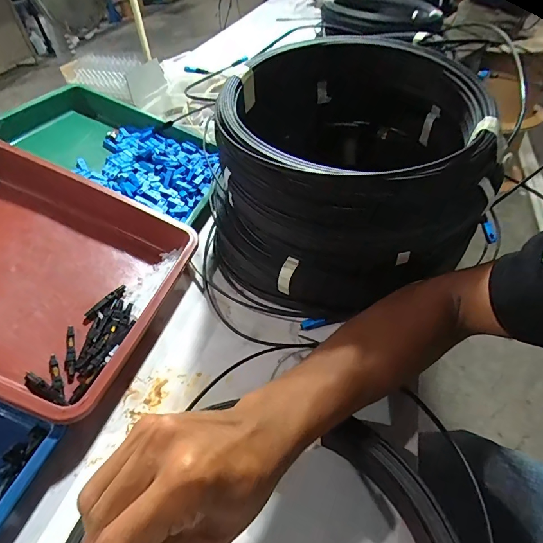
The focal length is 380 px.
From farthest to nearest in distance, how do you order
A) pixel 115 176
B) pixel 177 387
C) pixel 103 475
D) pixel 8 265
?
pixel 115 176
pixel 8 265
pixel 177 387
pixel 103 475

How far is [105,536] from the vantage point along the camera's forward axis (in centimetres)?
16.7

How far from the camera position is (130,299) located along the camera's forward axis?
444mm

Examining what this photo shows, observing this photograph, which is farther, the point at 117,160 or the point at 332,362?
the point at 117,160

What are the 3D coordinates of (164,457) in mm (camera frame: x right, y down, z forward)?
(-51, 89, 179)

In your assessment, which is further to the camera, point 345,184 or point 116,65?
point 116,65

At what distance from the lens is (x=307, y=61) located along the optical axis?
44.6cm

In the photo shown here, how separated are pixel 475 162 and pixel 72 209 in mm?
478

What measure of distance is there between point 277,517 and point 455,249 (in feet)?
0.97

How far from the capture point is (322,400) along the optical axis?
25.8cm

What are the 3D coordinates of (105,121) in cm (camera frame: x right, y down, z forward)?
(-29.2, -26.4, 66.4)

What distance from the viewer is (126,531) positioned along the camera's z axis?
0.538ft

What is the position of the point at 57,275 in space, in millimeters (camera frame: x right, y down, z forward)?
(-253, 5, 446)

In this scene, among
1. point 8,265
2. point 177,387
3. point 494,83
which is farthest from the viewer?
point 494,83

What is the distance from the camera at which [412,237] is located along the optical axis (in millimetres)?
327

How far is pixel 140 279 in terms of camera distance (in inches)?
18.58

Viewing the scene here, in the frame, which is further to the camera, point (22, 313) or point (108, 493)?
point (22, 313)

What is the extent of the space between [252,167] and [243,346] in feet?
0.63

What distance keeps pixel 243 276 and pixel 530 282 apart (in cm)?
28.5

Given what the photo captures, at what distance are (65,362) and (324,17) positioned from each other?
1.00 metres

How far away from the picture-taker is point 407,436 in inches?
12.80

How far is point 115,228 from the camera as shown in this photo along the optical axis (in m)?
0.51

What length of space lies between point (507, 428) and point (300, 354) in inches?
35.53
